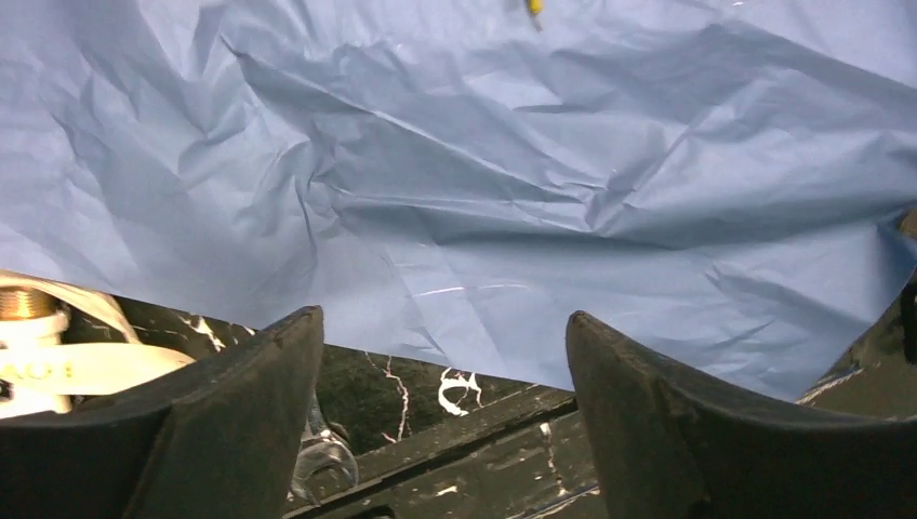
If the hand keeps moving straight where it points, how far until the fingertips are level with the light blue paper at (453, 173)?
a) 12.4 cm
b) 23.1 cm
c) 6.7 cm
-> a
